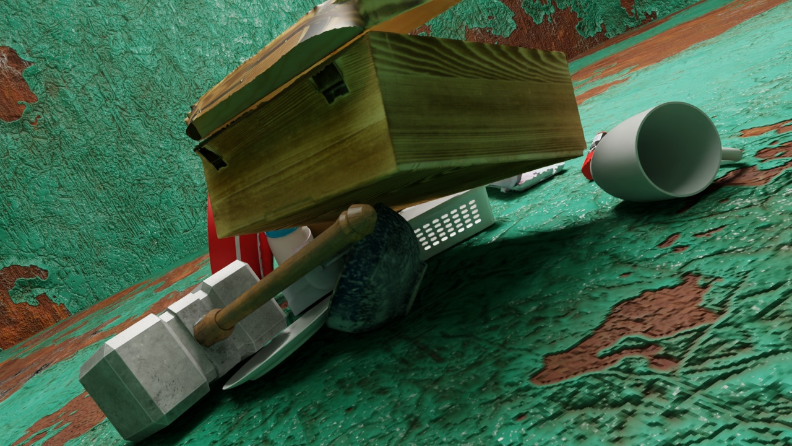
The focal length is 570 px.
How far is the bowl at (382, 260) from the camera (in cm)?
48.0
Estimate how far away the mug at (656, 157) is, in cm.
46.3
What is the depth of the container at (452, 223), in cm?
64.5
